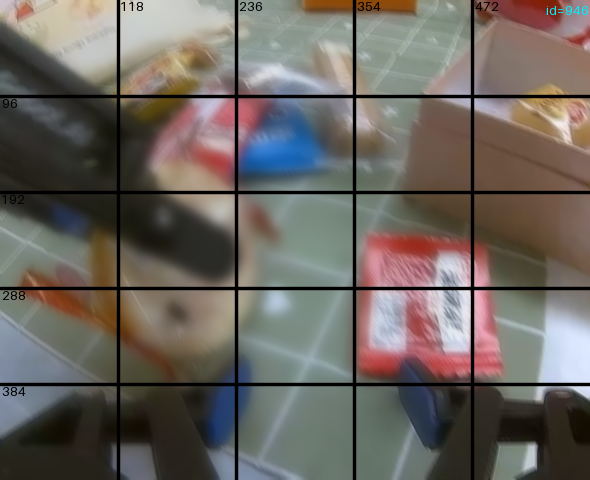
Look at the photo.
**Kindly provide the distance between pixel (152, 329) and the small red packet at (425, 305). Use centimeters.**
Approximately 11.5cm

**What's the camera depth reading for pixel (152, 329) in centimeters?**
Approximately 14.1cm

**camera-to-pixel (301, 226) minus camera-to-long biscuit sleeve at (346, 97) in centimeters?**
Approximately -3.7cm

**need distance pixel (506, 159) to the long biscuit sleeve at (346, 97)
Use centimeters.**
Approximately 11.7cm

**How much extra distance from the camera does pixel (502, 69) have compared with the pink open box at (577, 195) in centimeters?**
Approximately 14.4cm

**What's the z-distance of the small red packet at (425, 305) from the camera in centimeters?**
Approximately 18.2cm

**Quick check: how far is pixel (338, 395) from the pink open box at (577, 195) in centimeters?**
Approximately 14.9cm

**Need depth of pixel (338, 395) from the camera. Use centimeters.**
Approximately 16.4cm

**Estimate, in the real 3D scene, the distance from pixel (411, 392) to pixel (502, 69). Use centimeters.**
Approximately 32.1cm

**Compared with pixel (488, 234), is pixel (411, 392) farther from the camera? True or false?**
False

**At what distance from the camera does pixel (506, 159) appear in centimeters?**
Approximately 19.3cm

